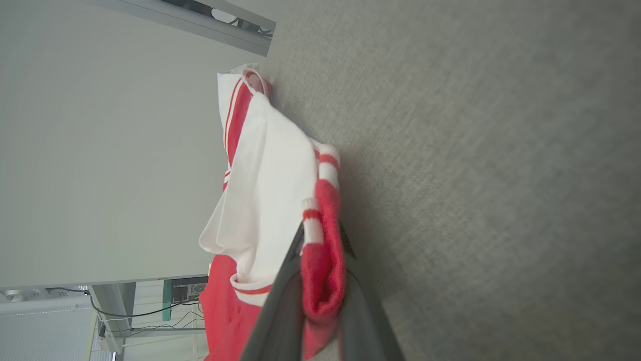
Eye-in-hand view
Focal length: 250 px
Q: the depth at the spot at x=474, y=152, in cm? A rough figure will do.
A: Depth: 6 cm.
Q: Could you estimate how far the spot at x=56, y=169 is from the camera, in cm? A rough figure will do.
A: Around 55 cm.
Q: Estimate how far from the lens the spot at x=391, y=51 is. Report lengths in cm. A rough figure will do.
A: Maybe 9 cm.
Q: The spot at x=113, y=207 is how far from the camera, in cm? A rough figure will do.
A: Approximately 67 cm.
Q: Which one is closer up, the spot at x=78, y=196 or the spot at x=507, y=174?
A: Pretty sure it's the spot at x=507, y=174.
